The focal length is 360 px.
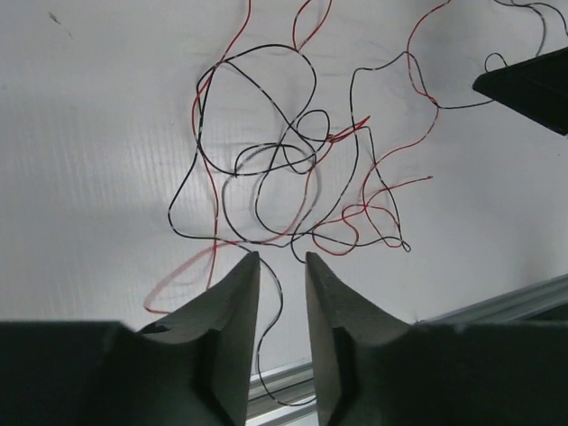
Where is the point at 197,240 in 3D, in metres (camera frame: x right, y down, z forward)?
(-0.065, 0.020, 0.267)

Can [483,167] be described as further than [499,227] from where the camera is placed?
No

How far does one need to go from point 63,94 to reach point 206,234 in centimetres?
13.0

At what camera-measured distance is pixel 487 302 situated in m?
0.45

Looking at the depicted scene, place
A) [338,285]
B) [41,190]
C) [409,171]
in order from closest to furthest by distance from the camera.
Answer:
[338,285], [41,190], [409,171]

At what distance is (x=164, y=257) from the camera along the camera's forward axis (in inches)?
10.14

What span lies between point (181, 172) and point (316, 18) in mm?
169

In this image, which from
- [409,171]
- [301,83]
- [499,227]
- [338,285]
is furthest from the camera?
[499,227]

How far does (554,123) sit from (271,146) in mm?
217

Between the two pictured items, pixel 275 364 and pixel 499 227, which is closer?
pixel 275 364

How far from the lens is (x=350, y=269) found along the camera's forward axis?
0.34 m

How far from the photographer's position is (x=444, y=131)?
374mm

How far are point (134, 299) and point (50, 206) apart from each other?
83 millimetres

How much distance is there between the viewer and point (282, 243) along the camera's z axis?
0.986ft

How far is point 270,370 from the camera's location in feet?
1.02

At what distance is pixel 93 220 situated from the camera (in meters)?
0.23

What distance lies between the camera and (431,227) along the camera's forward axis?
382 millimetres

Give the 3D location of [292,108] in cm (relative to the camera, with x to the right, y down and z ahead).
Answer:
(0.7, -8.5, 29.0)

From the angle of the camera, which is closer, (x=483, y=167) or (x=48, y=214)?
(x=48, y=214)

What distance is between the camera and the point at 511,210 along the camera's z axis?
447mm

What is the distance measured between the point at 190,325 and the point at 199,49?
0.756 feet

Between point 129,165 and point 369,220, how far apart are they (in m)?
0.22

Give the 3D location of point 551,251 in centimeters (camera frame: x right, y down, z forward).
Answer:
(38.8, 5.6, 50.5)
